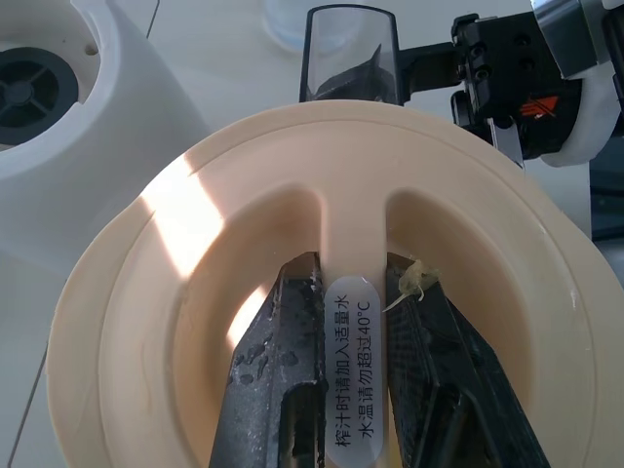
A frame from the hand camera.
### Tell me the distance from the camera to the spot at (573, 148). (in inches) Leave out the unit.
6.4

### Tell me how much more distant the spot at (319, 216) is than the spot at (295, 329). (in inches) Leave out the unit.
1.1

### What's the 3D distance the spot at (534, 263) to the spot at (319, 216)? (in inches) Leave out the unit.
2.1

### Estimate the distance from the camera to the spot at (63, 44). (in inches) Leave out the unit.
6.2

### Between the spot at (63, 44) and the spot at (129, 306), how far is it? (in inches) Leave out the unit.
5.3

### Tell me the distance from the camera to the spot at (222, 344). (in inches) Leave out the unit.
4.0

